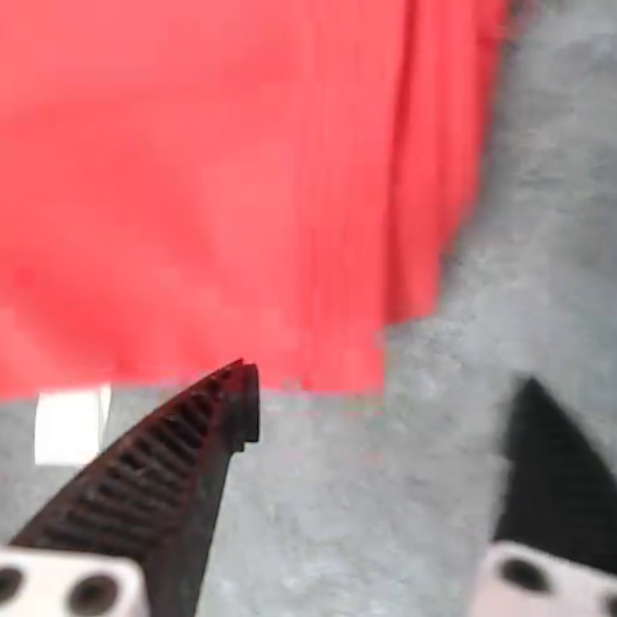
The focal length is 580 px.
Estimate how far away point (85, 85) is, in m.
0.139
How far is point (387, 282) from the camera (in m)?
0.153
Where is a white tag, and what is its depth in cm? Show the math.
Pixel: (72, 424)
Endpoints: (35, 426), (106, 426)
Span in pixels = 106 - 35 = 71 px
Actual span ~ 2.2 cm
Depth = focal length * actual span / span in pixels = 580 * 2.2 / 71 = 18.0 cm
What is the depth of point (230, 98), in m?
0.139
